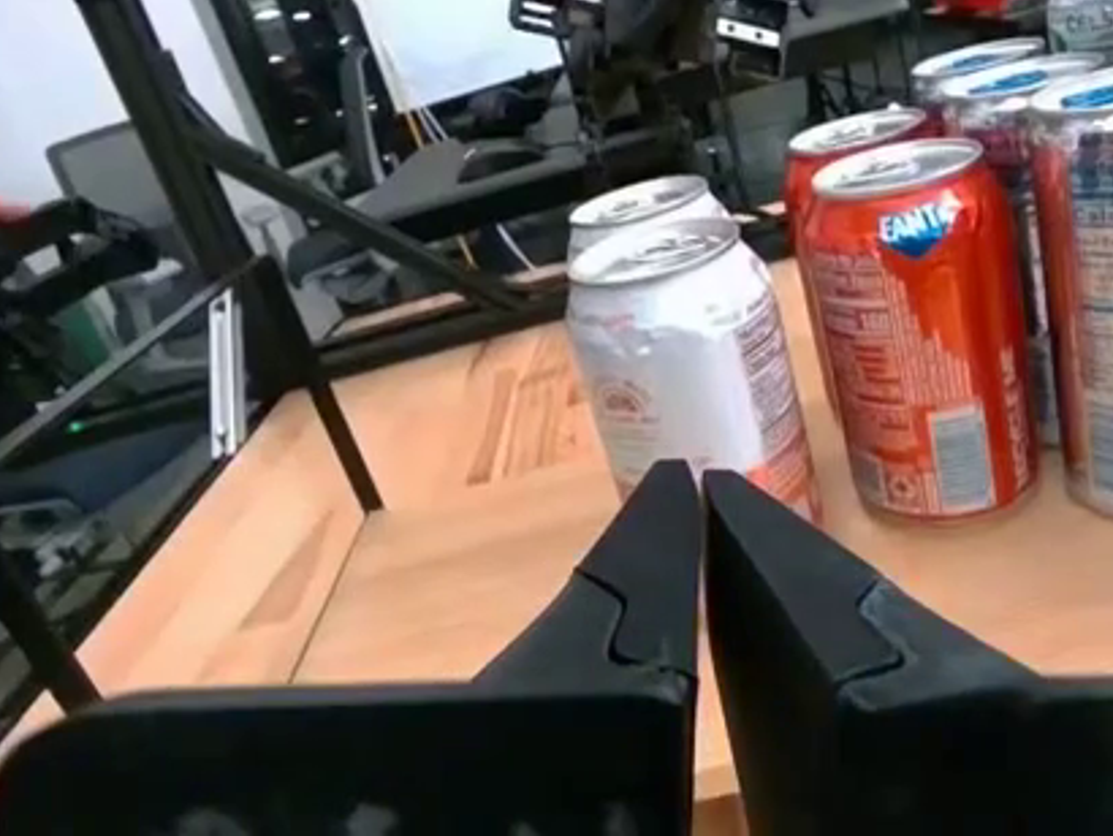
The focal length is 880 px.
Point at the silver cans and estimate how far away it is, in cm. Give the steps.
Location: (682, 362)
Opposite edges: (592, 401), (788, 357)
Size in pixels = sqrt((788 - 592)^2 + (401 - 357)^2) = 201 px
Actual size ≈ 6.1 cm
Depth = focal length * actual size / size in pixels = 880 * 6.1 / 201 = 26.7 cm
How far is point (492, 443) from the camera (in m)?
0.570
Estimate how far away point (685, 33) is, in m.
0.538
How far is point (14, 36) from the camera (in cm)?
276.4
